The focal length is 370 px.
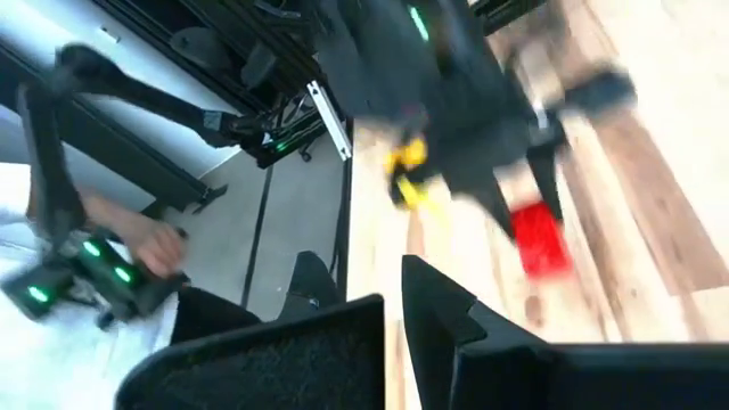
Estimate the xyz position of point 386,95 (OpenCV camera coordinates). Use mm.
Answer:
(8, -60, 201)

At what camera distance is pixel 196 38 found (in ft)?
6.397

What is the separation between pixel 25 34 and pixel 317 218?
7.152 feet

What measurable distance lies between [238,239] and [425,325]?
2.639m

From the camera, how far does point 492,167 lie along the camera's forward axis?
0.746 feet

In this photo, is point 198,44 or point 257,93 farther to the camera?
point 257,93

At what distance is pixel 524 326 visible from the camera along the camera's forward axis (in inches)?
14.44

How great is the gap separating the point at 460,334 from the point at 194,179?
142.17 inches

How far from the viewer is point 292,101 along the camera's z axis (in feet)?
9.861

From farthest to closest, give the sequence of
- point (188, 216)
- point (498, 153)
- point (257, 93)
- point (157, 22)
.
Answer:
point (188, 216) > point (257, 93) > point (157, 22) > point (498, 153)

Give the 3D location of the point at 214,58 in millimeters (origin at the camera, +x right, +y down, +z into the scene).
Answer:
(-854, -804, 2006)

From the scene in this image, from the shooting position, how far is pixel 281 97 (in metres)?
3.128

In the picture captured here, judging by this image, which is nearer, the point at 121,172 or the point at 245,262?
the point at 245,262

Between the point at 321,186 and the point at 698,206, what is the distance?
6.472 ft

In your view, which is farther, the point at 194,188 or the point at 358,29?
the point at 194,188

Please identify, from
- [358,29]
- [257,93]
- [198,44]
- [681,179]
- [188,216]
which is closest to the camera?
[358,29]

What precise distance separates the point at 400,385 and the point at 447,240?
0.586 ft

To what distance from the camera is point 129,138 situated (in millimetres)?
2877

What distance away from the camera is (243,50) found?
2.232 meters

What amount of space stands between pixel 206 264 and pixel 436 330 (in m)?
2.916

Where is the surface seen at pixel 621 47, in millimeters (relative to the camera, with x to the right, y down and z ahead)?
(297, -189, 435)

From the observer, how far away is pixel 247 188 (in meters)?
2.810

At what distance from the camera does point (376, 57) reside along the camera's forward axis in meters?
0.193
